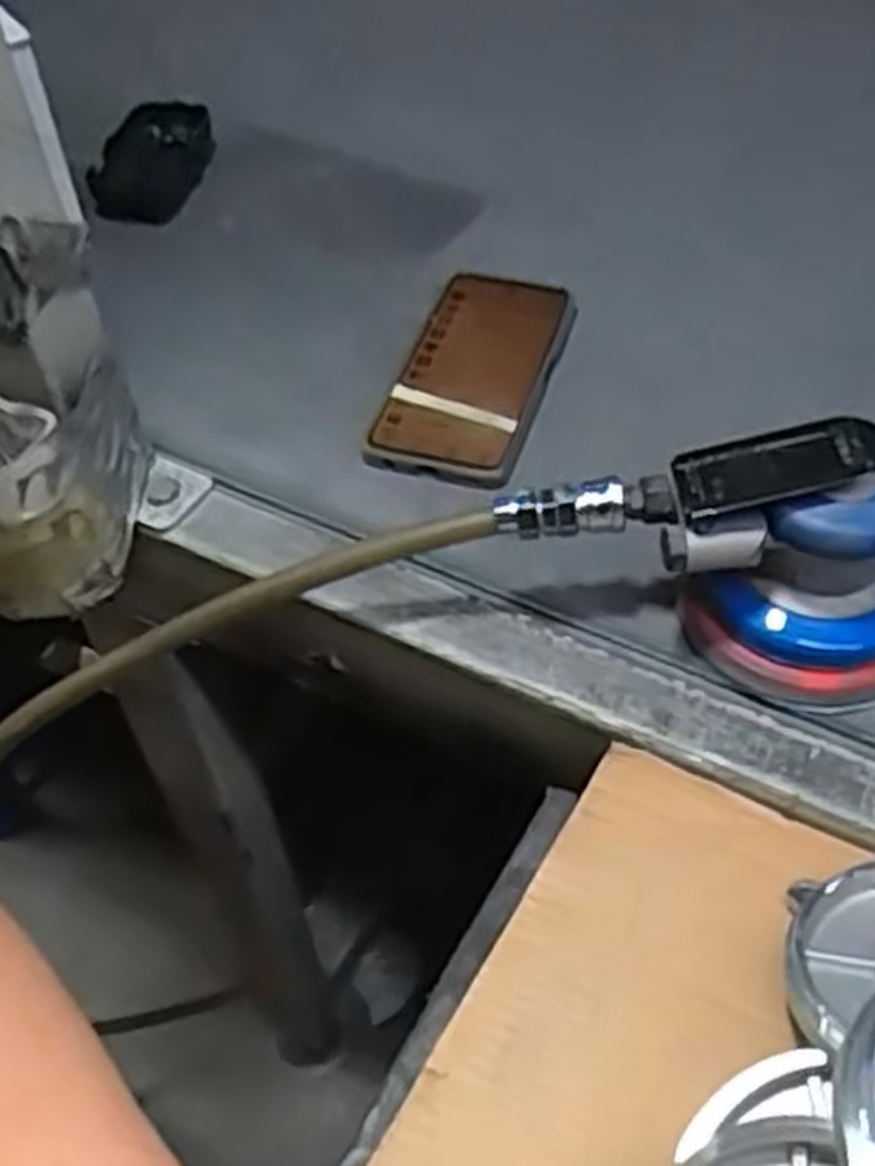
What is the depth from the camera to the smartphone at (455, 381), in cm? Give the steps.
Edges: (513, 280), (429, 476)
Real span across the line of sight: about 11.6 cm
Span in pixels = sqrt((513 - 429)^2 + (476 - 280)^2) = 213 px
Focal length: about 1160 px
Distance from the camera = focal length * real span / span in pixels = 1160 * 11.6 / 213 = 63.2 cm
